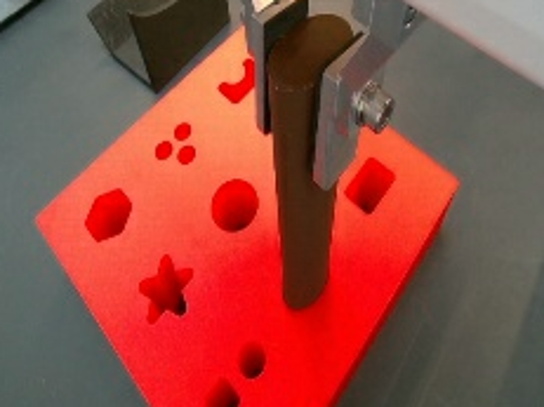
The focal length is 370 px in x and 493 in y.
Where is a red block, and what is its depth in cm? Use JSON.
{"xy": [241, 384], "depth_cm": 22.0}
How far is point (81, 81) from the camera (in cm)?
41.4
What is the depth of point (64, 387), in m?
0.274
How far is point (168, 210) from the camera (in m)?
0.274
